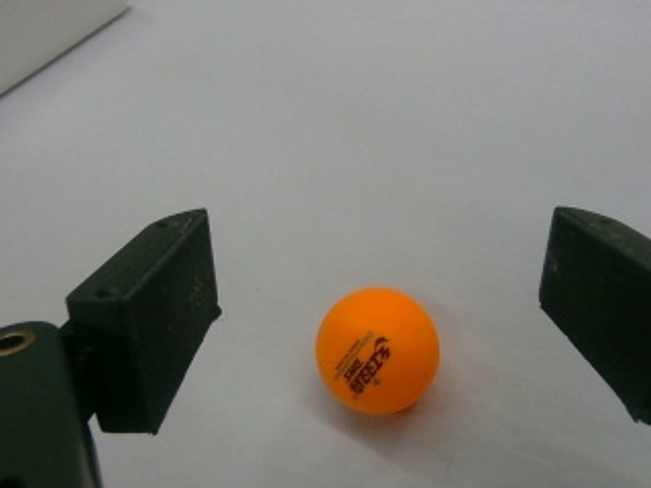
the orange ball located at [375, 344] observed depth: 13.0 centimeters
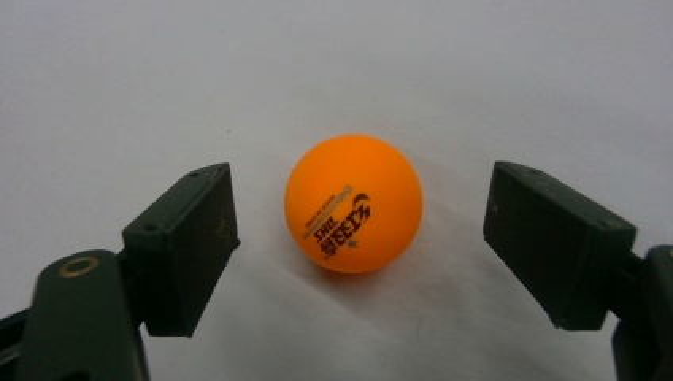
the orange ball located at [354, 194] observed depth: 8.8 centimeters
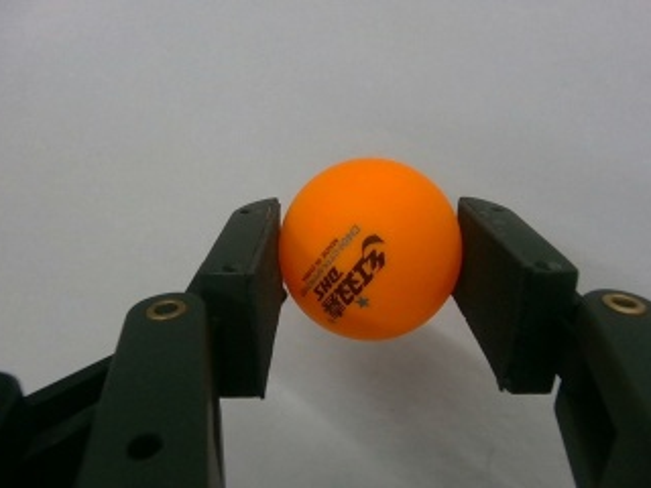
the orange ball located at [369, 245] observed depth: 8.7 centimeters
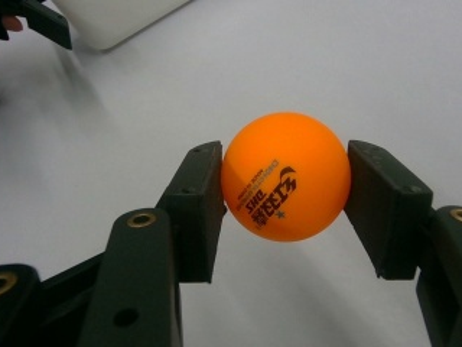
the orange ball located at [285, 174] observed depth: 8.6 centimeters
